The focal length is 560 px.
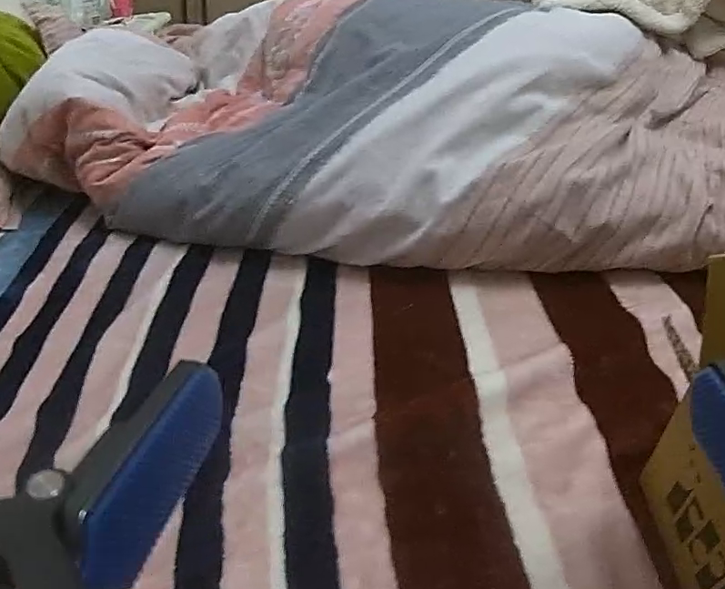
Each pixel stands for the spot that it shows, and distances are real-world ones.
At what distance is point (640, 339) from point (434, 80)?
1.073 ft

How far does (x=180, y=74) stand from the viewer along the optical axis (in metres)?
0.708

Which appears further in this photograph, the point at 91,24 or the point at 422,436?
the point at 91,24

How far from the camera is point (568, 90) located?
1.810 feet

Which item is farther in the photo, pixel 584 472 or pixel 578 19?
pixel 578 19

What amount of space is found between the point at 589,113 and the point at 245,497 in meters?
0.518

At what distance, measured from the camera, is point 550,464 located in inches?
13.73

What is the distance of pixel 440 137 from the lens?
0.509 metres

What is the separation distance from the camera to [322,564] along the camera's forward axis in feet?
1.027

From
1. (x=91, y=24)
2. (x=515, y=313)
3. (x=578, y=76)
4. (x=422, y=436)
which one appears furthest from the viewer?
(x=91, y=24)

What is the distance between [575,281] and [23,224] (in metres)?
0.657

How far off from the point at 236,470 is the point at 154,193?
33.7 cm

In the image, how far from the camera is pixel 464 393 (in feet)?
1.319

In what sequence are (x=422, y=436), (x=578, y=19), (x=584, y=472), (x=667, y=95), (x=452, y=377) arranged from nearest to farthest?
(x=584, y=472), (x=422, y=436), (x=452, y=377), (x=578, y=19), (x=667, y=95)

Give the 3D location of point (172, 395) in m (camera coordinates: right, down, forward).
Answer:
(-0.037, 0.020, 0.104)

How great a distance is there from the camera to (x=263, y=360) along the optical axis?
17.87 inches

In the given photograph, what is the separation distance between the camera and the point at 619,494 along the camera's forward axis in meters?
0.323

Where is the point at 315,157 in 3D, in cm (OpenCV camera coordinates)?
(-4.7, -13.0, 52.9)

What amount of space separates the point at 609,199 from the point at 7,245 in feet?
2.217

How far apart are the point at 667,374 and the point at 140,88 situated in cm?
65.9

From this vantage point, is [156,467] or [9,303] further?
[9,303]

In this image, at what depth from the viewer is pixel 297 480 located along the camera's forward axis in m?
0.360

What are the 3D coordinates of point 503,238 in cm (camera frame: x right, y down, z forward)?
(12.7, -4.9, 49.2)
